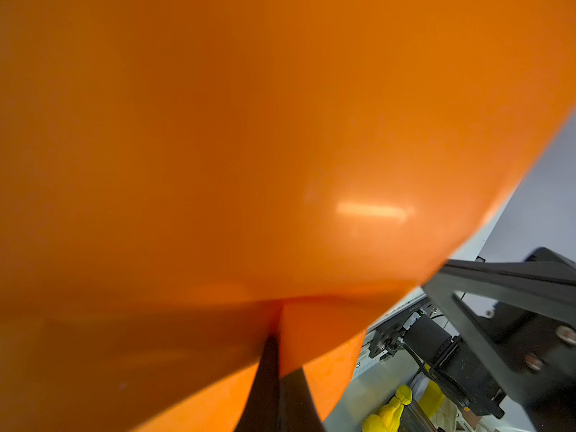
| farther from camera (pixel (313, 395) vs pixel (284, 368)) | Pixel (313, 395). |
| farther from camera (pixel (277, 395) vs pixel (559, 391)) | Pixel (559, 391). |
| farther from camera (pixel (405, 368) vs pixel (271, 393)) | Pixel (405, 368). |
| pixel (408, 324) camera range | 454 mm. |
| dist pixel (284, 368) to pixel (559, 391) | 155 mm. |
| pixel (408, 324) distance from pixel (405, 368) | 278 mm. |
